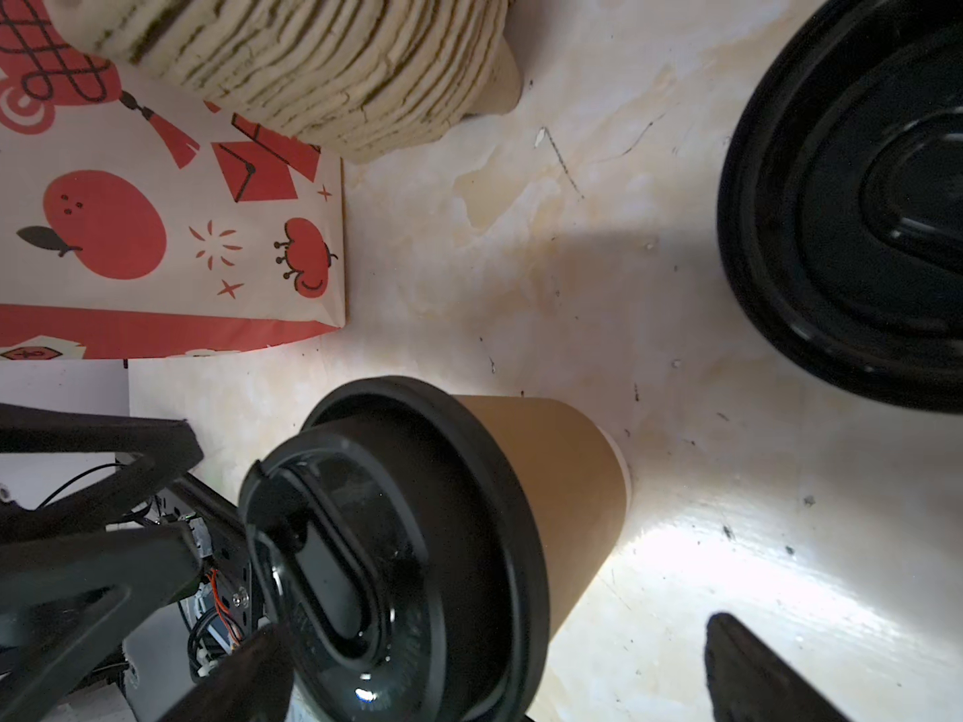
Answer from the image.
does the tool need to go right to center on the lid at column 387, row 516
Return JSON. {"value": false}
